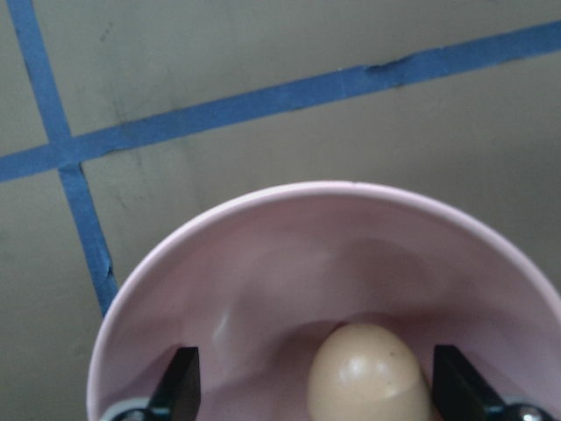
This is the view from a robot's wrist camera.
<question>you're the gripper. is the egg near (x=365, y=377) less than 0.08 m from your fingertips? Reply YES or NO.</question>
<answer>YES.</answer>
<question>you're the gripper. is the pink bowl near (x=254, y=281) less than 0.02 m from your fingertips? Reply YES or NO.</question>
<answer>NO.</answer>
